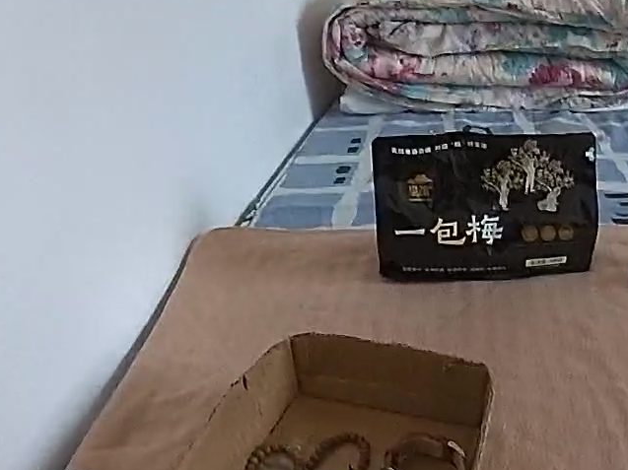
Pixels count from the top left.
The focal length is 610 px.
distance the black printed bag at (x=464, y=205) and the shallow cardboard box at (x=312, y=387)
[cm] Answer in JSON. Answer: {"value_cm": 25.3}
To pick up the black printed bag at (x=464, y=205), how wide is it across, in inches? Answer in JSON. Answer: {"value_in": 6.0}
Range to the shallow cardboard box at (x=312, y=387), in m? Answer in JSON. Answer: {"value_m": 0.490}
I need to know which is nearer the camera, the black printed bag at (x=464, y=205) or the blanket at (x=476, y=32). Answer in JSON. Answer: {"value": "black printed bag"}
